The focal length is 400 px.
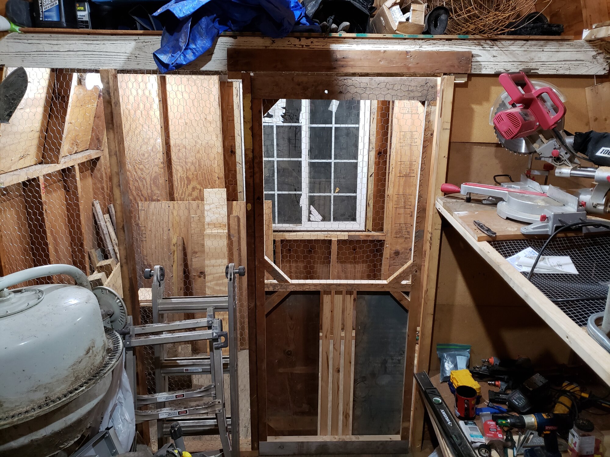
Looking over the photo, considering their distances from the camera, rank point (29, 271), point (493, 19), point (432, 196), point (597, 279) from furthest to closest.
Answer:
point (432, 196)
point (493, 19)
point (29, 271)
point (597, 279)

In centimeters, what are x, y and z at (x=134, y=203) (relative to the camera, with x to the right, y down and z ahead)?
(-111, -16, 259)

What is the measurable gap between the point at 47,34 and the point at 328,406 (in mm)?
2216

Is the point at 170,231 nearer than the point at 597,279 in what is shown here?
No

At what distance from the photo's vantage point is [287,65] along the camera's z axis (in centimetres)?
165

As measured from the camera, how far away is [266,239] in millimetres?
2342

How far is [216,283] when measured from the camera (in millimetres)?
2332

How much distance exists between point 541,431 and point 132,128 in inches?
105

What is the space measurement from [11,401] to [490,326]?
77.3 inches

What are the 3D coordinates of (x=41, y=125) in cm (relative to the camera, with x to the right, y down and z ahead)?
(-132, -51, 199)

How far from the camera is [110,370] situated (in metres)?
1.37

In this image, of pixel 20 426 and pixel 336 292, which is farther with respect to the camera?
pixel 336 292

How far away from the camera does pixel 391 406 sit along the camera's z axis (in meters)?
2.25

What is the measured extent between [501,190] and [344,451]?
1.68 m

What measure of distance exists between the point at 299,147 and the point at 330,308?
1005 millimetres

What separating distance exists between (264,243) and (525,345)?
55.4 inches

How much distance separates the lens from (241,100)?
7.74ft

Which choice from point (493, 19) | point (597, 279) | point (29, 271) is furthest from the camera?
point (493, 19)

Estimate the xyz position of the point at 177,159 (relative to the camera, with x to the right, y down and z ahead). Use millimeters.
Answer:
(-844, -461, 2658)

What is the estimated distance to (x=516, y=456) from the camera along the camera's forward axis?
4.71 ft

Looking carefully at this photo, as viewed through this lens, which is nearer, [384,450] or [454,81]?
[454,81]

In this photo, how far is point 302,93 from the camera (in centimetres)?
172

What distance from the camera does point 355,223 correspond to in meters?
2.54
